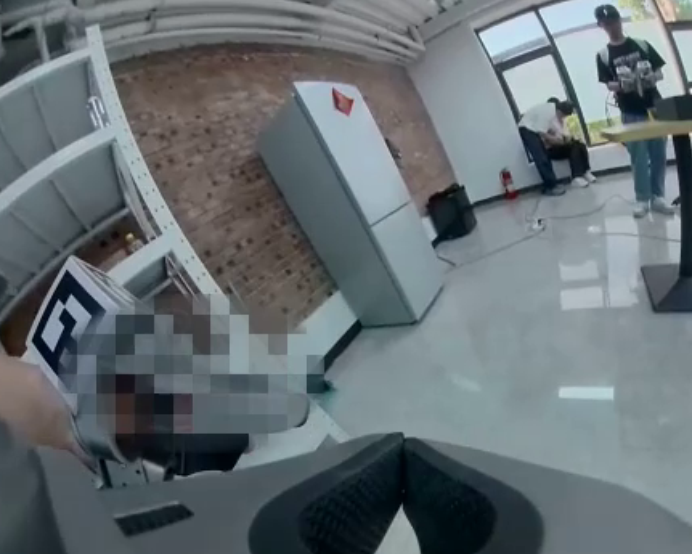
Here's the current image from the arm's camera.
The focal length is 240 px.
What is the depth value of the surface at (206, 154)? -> 142.0 centimeters
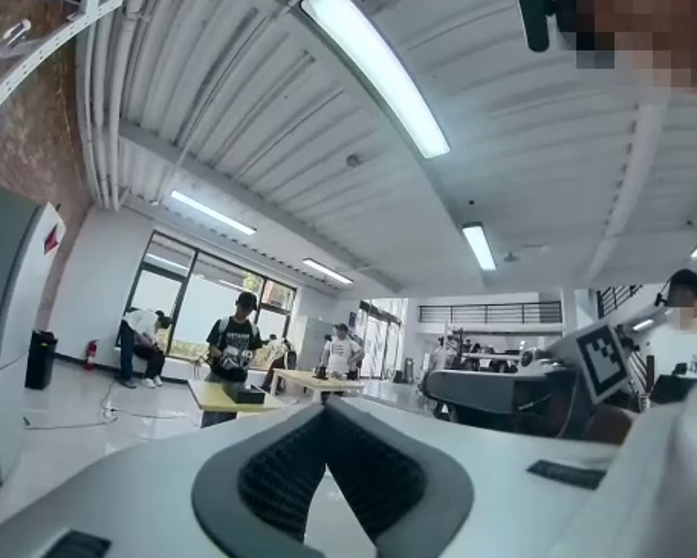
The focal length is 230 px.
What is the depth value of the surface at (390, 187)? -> 221.4 centimeters
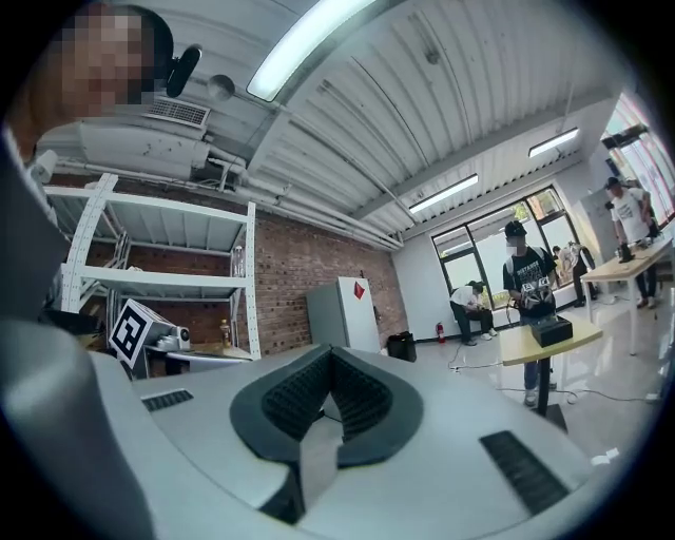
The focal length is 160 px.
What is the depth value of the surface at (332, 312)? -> 141.5 centimeters
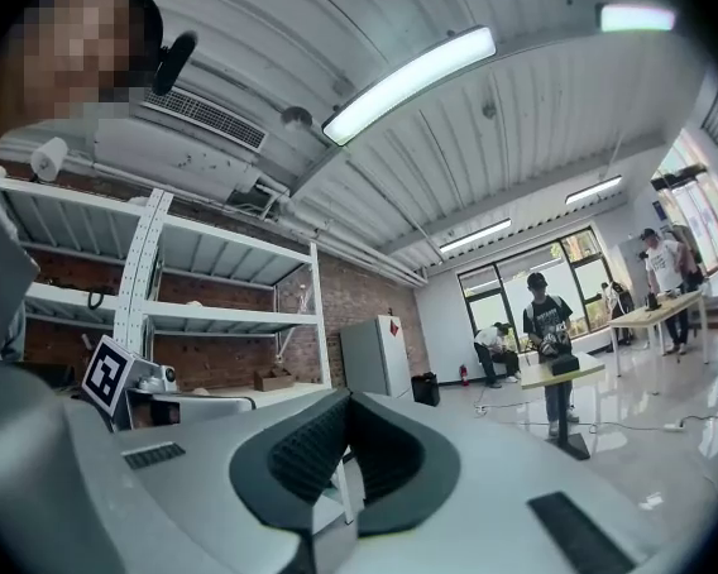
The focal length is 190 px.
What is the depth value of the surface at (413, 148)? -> 153.1 centimeters
